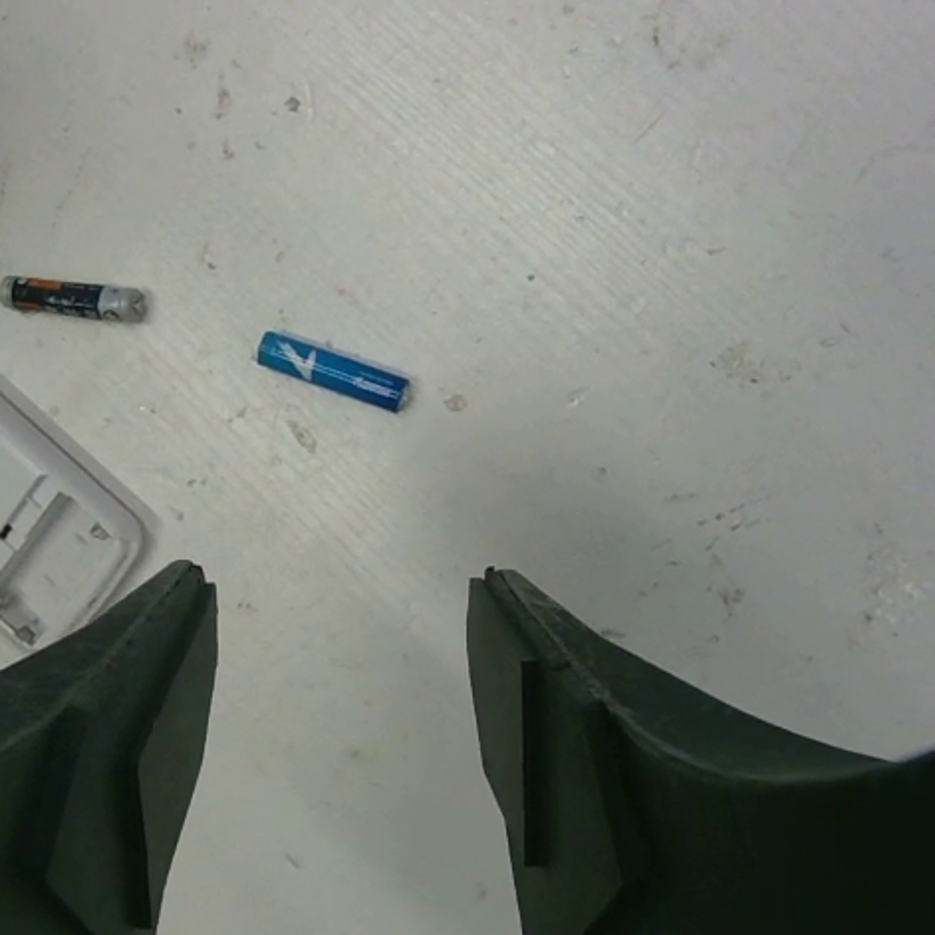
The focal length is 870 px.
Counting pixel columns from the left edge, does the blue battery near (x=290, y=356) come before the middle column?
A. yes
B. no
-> A
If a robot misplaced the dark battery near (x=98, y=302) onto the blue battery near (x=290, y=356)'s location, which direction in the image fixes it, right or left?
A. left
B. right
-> A
